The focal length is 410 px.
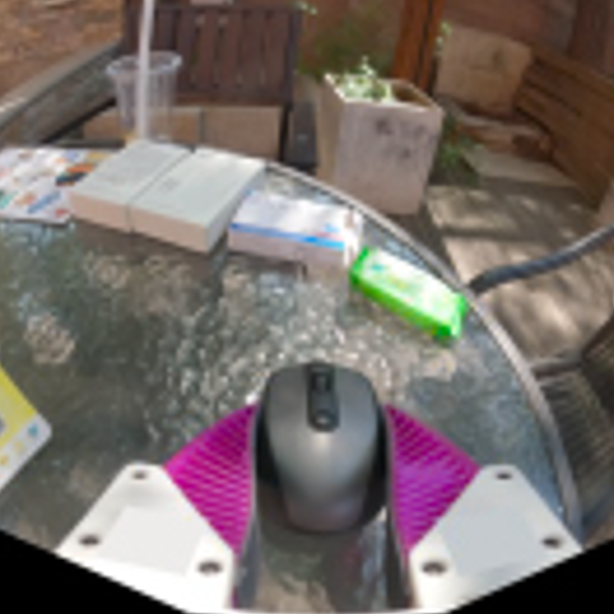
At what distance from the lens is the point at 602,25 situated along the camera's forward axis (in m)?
1.792

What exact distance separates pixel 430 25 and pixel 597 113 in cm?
139.3

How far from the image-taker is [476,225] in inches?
70.20

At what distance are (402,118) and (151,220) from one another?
4.454ft

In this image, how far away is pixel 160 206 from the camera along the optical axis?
0.315 metres

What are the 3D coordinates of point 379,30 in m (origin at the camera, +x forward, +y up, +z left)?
(2.609, 2.141, -0.561)

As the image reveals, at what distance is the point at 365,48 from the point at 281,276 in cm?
312.1

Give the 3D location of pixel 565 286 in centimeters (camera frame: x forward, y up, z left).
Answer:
(153.6, 6.2, -113.6)

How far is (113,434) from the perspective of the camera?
0.208 meters

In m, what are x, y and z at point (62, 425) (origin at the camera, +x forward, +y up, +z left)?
(0.204, -0.075, 0.145)

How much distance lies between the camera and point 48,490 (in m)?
0.173

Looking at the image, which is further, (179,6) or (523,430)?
(179,6)

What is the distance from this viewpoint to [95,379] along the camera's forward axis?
0.230m

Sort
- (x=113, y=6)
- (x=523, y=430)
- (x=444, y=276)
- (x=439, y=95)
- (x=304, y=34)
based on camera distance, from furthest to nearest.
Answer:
1. (x=439, y=95)
2. (x=304, y=34)
3. (x=113, y=6)
4. (x=444, y=276)
5. (x=523, y=430)

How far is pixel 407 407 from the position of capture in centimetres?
24.4

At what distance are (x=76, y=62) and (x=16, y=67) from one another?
3.914ft

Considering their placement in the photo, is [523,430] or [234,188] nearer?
[523,430]

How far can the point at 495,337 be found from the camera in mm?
287

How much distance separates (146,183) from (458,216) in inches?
68.65

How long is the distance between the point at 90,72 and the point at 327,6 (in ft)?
5.943

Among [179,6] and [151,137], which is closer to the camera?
[151,137]

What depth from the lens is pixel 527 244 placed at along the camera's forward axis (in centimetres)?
172.8

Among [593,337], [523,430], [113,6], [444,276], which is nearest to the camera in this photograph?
[523,430]
